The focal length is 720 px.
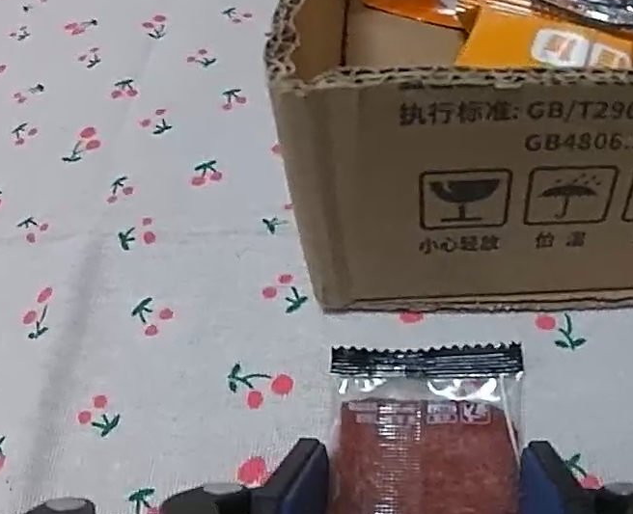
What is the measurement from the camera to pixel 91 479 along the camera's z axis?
170mm

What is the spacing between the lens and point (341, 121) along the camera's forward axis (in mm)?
140

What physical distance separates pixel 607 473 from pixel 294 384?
0.081 metres

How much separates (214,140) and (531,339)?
128 mm

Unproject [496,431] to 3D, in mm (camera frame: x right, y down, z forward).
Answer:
(39, 38, 150)

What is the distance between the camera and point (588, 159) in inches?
5.67

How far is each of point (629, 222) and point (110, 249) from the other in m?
0.150

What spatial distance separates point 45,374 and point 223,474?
2.43 inches

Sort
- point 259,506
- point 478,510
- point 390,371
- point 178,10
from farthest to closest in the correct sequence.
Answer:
point 178,10
point 390,371
point 478,510
point 259,506

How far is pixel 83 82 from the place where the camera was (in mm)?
277

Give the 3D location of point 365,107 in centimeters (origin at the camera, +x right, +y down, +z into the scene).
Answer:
(0.9, -2.9, 13.7)

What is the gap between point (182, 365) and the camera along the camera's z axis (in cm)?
18.9

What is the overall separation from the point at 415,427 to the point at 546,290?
55mm

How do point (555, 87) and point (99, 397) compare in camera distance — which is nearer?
point (555, 87)

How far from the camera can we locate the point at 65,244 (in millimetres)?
221

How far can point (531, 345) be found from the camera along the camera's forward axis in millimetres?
180

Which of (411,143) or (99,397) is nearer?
(411,143)

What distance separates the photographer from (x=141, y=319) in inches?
7.87

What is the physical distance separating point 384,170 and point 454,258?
3.4 cm

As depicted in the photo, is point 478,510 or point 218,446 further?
point 218,446

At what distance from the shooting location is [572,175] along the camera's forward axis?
0.148 m

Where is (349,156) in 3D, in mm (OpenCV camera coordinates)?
(7, -21, 147)

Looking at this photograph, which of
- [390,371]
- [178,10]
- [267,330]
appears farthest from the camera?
[178,10]
